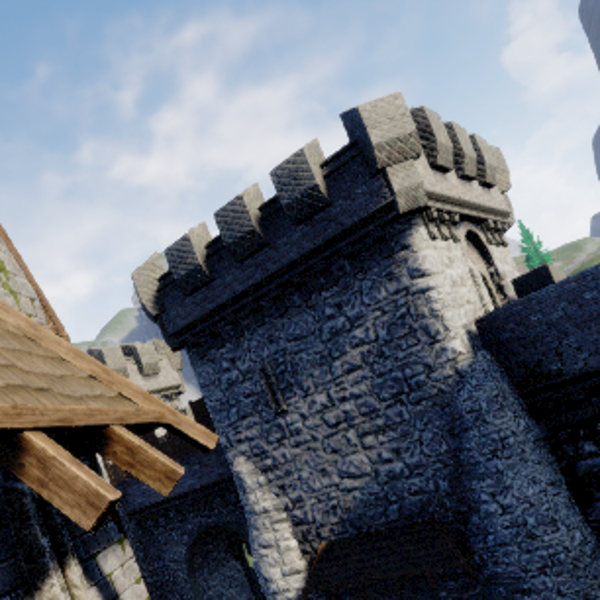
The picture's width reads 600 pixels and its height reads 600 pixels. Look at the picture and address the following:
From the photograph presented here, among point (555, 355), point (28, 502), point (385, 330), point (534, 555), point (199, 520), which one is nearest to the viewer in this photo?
point (28, 502)

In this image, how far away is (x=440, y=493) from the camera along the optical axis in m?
18.9

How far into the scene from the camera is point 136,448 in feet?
12.3

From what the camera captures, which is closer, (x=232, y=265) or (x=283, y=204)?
(x=283, y=204)

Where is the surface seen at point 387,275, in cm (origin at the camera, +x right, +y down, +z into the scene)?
(249, -57, 1967)

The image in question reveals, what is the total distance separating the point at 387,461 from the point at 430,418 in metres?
2.04

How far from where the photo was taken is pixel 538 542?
1680 cm

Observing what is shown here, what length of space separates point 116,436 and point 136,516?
94.6ft

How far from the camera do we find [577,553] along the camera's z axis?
659 inches

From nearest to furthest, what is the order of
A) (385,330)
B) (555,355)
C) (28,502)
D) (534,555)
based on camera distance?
(28,502), (534,555), (555,355), (385,330)

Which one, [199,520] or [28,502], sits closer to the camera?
[28,502]

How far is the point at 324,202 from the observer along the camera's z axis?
19.8 m

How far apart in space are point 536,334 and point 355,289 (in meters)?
5.31

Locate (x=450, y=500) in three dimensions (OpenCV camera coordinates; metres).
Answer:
(4.46, 6.11, 18.72)

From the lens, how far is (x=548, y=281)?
22.8 m

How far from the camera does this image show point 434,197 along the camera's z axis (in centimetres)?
2010

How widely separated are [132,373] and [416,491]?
65.2 feet

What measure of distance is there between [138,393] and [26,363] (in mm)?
1314

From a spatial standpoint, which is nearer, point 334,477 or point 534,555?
point 534,555

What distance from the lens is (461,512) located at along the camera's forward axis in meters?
18.6

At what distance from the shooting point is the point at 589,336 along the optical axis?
1795 cm

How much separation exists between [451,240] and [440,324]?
3771 millimetres

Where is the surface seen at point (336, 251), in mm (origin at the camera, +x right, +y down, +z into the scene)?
(996, -1307, 20103)
